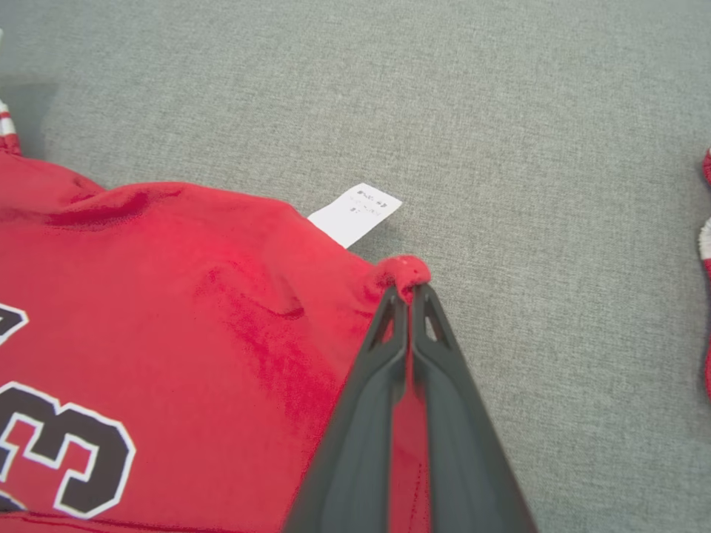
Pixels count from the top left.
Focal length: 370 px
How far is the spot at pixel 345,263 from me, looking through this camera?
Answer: 14.6 centimetres
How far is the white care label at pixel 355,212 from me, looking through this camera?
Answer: 17.4 centimetres
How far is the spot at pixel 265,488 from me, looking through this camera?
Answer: 15.3 centimetres
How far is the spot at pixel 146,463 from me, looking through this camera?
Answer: 16.2 centimetres
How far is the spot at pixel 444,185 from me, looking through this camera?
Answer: 18.6 centimetres
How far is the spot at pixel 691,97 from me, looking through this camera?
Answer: 19.1 centimetres
